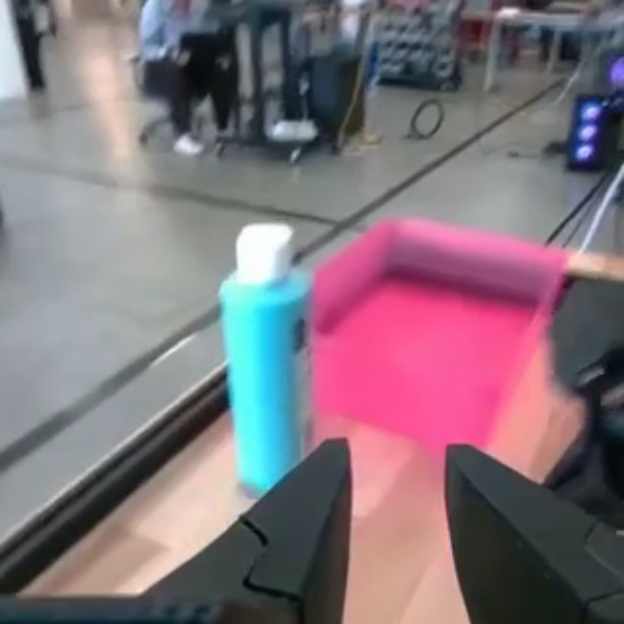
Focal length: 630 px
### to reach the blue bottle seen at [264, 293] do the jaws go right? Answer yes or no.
No.

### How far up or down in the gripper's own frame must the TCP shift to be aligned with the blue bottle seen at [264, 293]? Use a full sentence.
The up/down offset of the blue bottle seen at [264, 293] from the tool axis, in the end effector's frame, is 2.6 centimetres down.

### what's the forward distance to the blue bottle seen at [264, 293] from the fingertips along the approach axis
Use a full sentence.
Ignoring sideways offset, the blue bottle seen at [264, 293] is ahead of the fingertips along the gripper's axis by 22.5 centimetres.

